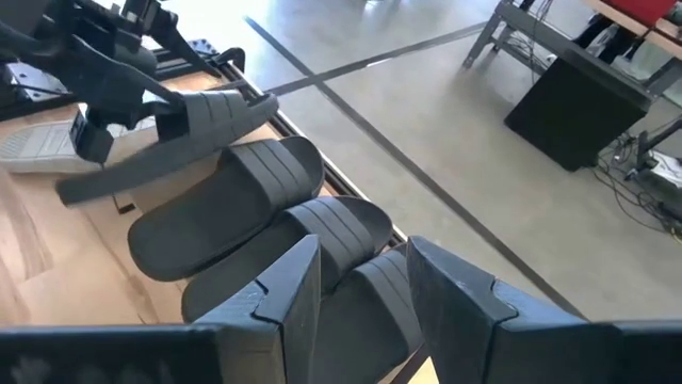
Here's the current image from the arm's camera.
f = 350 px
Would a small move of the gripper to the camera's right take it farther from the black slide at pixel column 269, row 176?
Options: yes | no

yes

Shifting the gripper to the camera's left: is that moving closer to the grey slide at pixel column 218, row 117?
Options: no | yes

yes

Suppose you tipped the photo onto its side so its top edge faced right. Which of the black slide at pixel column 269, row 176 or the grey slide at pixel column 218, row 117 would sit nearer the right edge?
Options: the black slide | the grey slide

the grey slide

